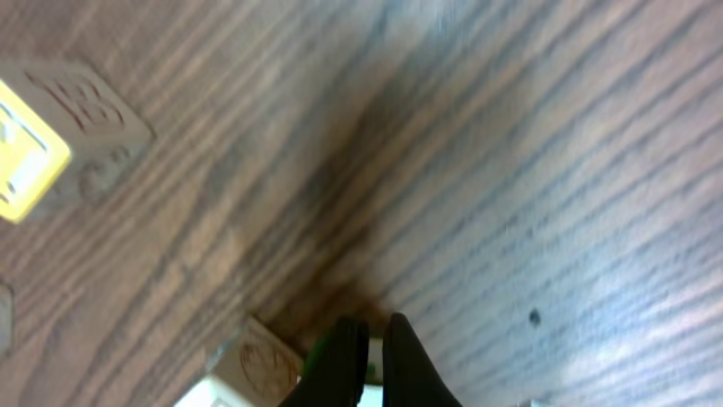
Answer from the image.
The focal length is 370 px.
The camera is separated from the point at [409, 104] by 10 cm.
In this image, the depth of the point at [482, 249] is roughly 11 cm.
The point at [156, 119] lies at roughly 11 cm from the camera.
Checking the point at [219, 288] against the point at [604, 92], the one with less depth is the point at [604, 92].
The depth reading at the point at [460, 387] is 13 cm.
